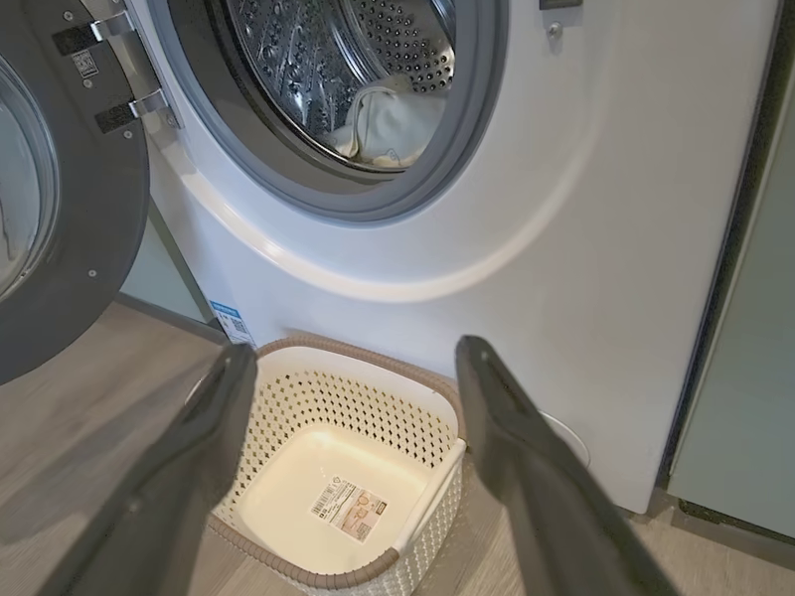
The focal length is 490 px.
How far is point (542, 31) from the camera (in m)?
0.27
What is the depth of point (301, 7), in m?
0.63
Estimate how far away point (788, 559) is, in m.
0.42
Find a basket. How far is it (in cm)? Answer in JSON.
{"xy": [335, 510], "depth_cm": 56.0}
